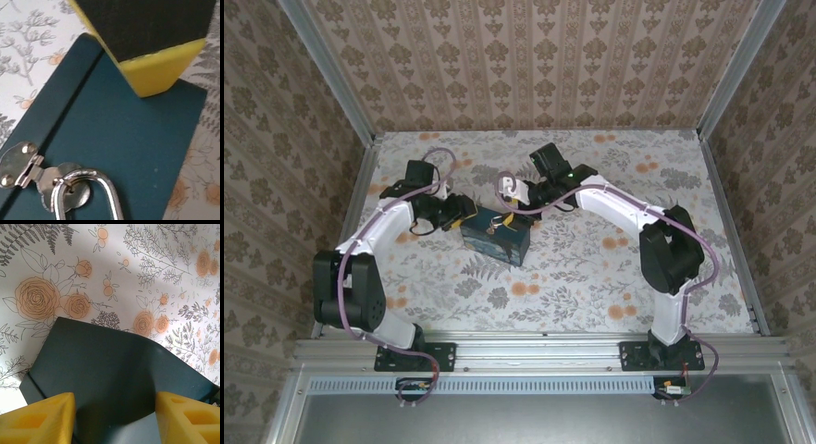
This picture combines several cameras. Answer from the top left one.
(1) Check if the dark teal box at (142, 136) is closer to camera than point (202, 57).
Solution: Yes.
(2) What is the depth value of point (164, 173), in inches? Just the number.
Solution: 5.3
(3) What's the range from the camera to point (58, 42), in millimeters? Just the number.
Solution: 332
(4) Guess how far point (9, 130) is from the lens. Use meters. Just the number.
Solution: 0.275
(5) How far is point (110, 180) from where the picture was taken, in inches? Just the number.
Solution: 5.1
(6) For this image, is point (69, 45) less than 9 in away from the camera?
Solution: No.
